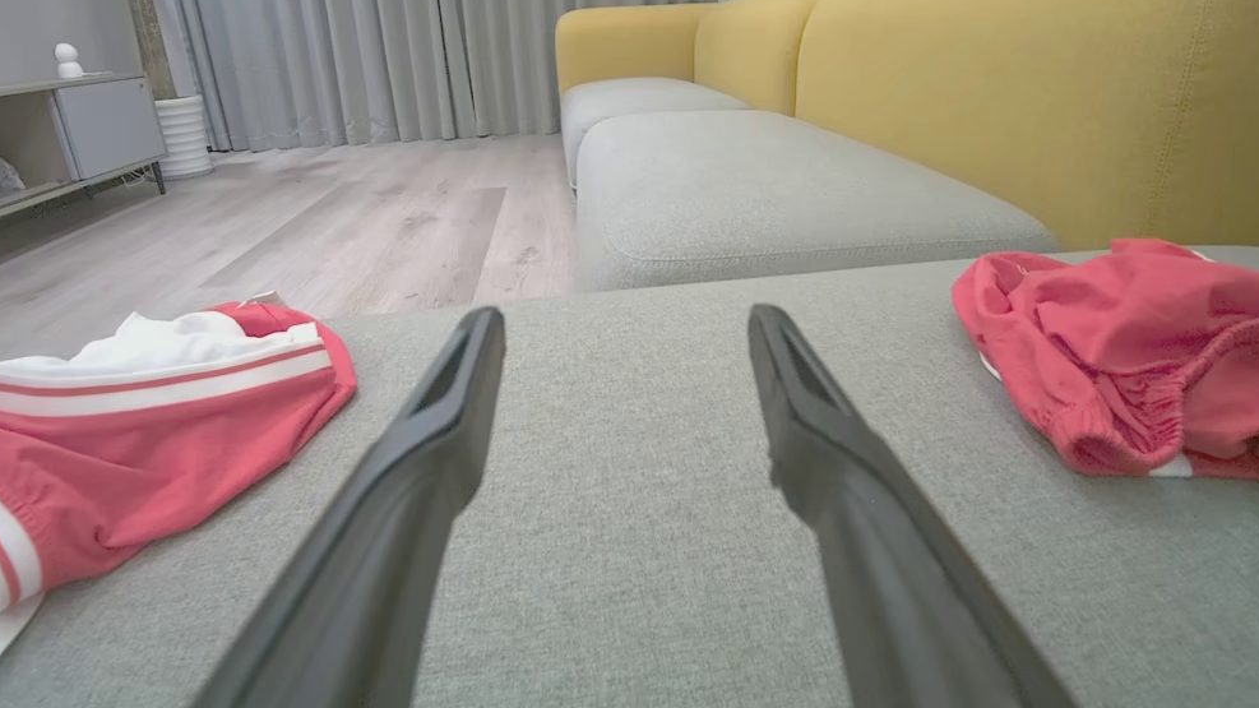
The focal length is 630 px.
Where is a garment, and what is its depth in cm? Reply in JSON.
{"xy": [1186, 365], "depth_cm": 25.1}
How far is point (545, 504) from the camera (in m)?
0.265
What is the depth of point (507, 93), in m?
3.600
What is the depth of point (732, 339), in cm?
38.8
